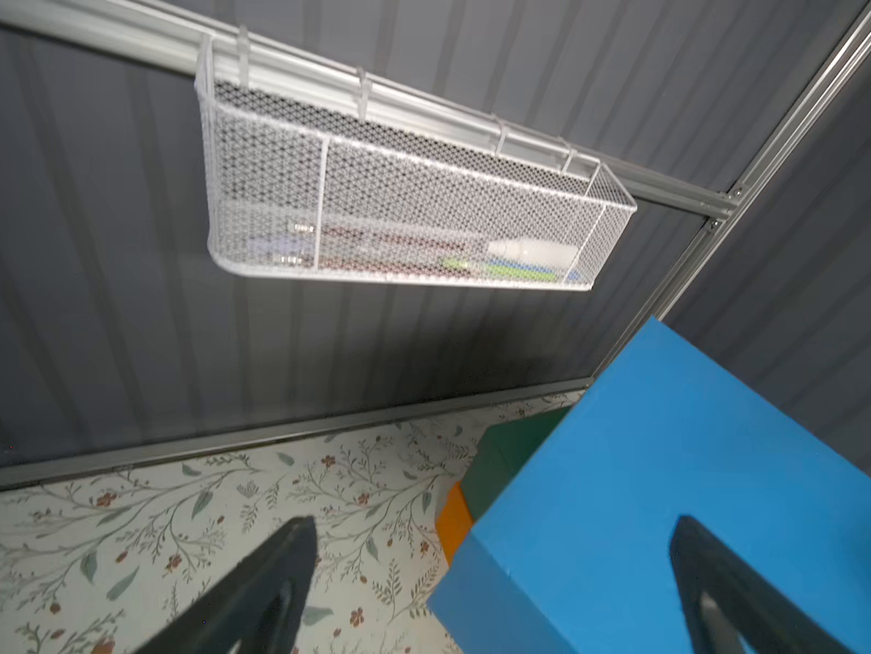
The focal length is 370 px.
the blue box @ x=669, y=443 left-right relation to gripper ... right
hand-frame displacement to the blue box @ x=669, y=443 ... right 14.3 cm / down 12.0 cm / forward 15.7 cm
